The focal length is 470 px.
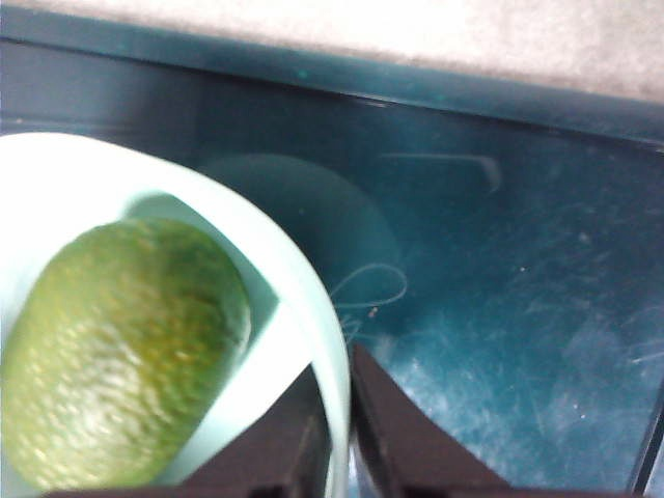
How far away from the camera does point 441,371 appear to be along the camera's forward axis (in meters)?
0.138

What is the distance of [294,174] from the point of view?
0.138 metres

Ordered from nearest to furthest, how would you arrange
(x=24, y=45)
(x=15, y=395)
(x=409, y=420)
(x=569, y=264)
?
1. (x=409, y=420)
2. (x=15, y=395)
3. (x=569, y=264)
4. (x=24, y=45)

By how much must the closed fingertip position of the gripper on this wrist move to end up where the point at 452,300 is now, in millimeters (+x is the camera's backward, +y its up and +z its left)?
(-11, 15, -31)

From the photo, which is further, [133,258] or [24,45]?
[24,45]

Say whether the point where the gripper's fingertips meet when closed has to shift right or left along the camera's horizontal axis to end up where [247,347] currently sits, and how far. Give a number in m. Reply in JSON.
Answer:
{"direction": "left", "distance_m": 0.028}

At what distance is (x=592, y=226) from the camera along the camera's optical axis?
0.124m

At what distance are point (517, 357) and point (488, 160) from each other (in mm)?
56

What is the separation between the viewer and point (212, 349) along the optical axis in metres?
0.108

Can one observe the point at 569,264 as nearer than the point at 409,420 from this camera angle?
No

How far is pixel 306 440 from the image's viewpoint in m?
0.079

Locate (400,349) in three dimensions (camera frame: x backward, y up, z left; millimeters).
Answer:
(-140, -30, -18)

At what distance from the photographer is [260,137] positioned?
0.451 feet

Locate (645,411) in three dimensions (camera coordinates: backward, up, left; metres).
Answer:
(-0.129, -0.045, -0.084)

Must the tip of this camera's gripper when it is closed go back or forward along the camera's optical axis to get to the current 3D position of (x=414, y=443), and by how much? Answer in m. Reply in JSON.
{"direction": "back", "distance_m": 0.047}

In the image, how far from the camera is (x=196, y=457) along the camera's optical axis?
141mm

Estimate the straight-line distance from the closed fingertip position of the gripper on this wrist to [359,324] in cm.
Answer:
1.9

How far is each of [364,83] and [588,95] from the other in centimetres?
5.7

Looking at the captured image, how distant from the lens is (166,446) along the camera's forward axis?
0.106m

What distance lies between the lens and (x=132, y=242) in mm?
108

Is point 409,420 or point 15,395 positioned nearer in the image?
point 409,420

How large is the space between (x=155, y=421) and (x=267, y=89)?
0.300 feet

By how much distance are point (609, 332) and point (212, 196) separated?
0.115m

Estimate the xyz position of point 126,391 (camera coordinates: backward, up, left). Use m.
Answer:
(-0.099, -0.030, 0.045)

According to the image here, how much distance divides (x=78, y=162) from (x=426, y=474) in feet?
0.345

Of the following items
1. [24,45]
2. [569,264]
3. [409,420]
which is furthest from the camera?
[24,45]
